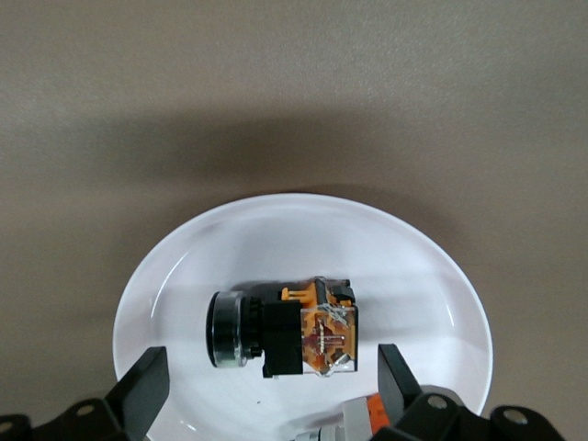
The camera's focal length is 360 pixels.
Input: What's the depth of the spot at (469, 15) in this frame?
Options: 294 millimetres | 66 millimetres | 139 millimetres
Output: 139 millimetres
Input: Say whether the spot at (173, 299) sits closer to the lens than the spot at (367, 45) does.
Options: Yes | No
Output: No
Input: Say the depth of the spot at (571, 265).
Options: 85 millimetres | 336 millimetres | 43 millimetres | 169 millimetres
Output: 169 millimetres
